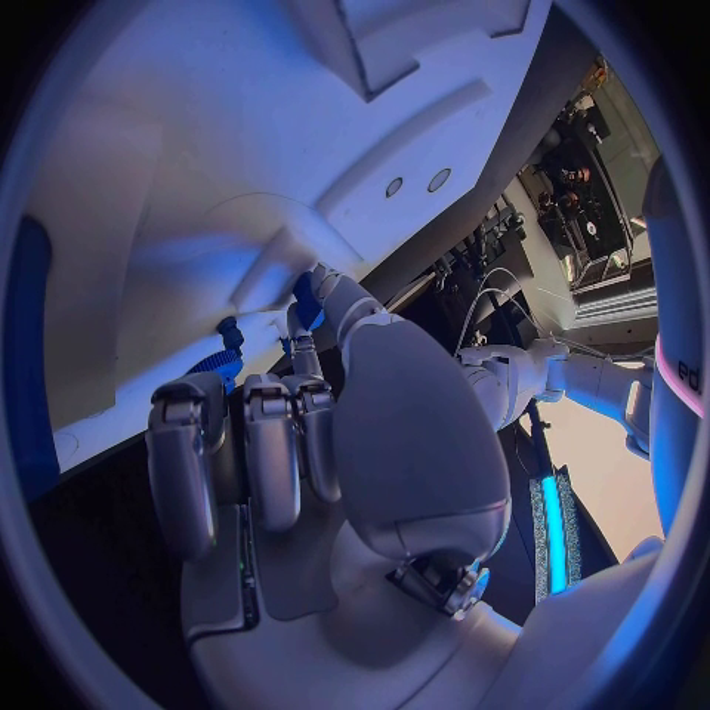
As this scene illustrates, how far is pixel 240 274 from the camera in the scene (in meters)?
0.093

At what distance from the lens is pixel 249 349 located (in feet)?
0.613

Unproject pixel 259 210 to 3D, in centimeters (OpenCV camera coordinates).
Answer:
(-3.7, -4.8, 7.0)

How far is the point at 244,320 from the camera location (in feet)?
0.441

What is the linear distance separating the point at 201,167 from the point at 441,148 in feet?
0.395

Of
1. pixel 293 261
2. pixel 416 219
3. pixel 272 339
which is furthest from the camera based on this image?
pixel 272 339

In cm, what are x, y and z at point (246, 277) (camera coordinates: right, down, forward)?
(-5.6, -3.4, 9.7)

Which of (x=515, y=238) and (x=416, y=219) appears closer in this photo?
(x=416, y=219)

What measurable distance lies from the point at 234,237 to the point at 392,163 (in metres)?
0.080

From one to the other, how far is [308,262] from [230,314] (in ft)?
0.189

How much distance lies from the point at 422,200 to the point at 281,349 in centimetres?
22.8

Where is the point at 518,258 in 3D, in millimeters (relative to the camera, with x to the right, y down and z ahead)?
(1158, -529, 1014)

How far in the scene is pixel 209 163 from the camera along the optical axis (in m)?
0.040

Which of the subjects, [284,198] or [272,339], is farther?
[272,339]

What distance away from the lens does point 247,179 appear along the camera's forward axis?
5.5 cm

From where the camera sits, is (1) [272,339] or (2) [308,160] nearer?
(2) [308,160]

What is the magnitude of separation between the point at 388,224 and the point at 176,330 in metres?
0.151

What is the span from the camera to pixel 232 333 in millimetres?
117

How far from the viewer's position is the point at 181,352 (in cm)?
10.2

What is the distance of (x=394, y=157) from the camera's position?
0.253 ft

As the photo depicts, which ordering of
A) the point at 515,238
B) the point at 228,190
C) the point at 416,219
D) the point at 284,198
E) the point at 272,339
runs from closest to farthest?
the point at 228,190 < the point at 284,198 < the point at 416,219 < the point at 272,339 < the point at 515,238

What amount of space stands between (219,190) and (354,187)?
60 millimetres

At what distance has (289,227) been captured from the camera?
8.8 centimetres
